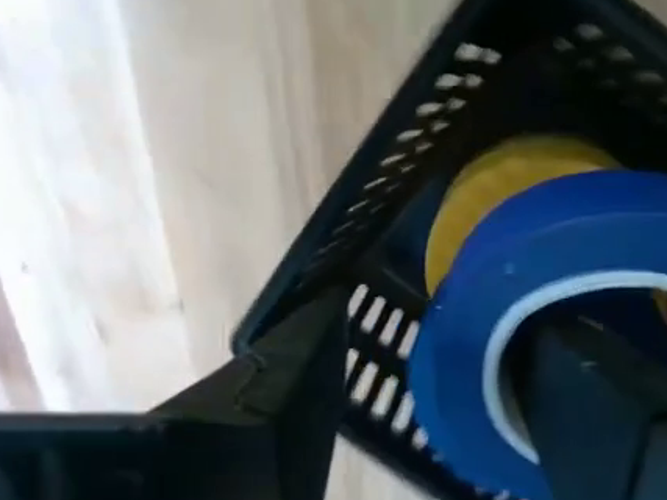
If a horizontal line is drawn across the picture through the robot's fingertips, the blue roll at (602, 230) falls above it.
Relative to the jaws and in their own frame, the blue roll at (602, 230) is 2.3 cm to the right, 3.0 cm up and 2.6 cm back.
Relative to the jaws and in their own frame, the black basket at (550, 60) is 3.3 cm to the right, 5.3 cm up and 3.9 cm forward.
